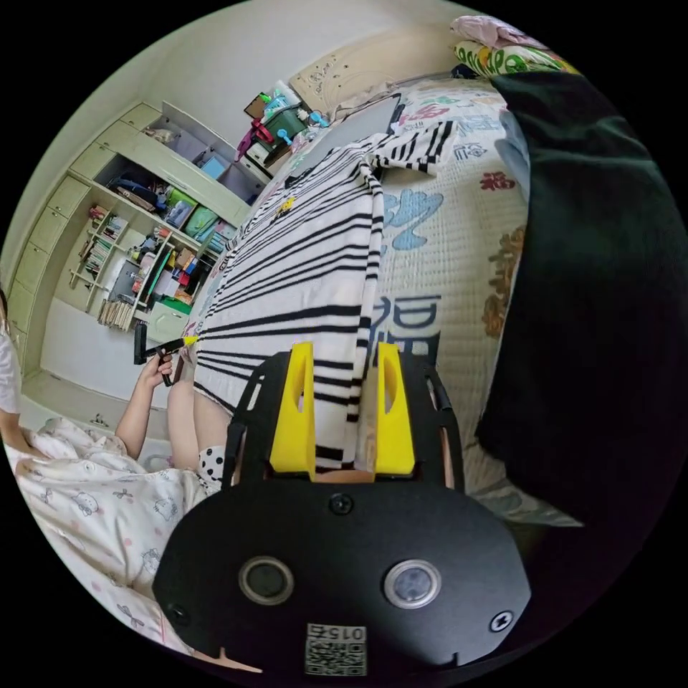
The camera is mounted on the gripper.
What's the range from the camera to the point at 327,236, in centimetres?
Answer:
~47.5 centimetres
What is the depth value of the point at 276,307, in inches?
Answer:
~20.0 inches
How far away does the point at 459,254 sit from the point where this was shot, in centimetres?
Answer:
~29.3 centimetres
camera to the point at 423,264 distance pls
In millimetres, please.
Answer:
~330 millimetres
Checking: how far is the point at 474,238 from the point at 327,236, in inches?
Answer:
~13.7 inches
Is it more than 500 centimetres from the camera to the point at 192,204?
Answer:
no
